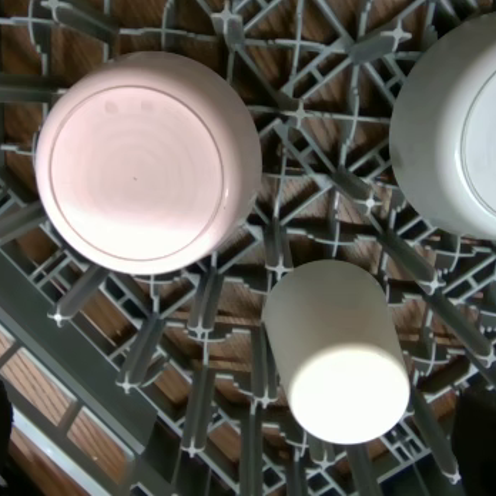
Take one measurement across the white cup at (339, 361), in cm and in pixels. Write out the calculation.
Actual size ≈ 10.1 cm
Opposite edges: (311, 263), (362, 440)
Size in pixels = √((362 - 311)² + (440 - 263)²) = 184 px
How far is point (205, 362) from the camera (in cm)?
33.6
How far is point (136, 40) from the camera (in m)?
0.274
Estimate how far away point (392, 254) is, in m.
0.280
